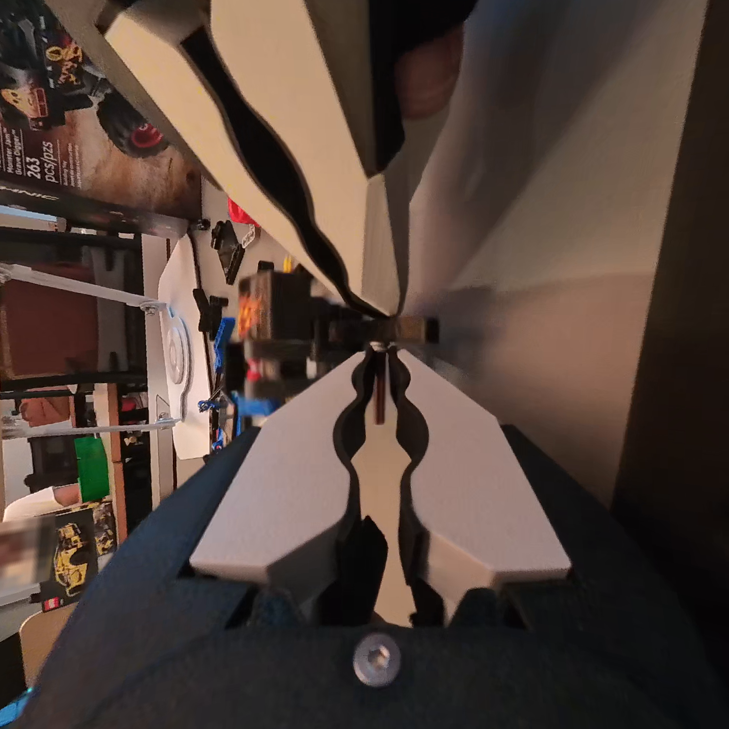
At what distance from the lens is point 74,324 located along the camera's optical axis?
127.0 cm

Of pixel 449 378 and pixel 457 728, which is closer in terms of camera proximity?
pixel 457 728

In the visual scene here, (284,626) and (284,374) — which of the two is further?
(284,374)

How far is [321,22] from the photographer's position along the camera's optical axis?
0.224ft

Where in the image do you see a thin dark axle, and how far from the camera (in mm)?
[378, 391], 132 mm

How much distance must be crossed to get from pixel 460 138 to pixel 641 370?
10.1 centimetres

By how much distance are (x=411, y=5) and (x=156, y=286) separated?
1.845 feet

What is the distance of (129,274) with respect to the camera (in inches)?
52.27

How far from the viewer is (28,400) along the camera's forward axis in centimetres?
338.5

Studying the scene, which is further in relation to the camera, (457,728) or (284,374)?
(284,374)

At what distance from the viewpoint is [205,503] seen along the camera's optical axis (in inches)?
2.94

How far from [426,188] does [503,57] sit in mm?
44

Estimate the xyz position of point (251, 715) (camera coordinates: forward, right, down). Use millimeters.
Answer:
(43, -13, 40)

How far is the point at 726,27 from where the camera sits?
72 millimetres

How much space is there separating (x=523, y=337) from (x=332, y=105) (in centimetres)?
8.1

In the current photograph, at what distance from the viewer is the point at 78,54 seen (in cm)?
30.9

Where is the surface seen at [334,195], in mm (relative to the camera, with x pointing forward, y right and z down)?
(98, -7, -40)

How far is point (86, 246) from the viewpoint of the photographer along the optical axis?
1.231 metres
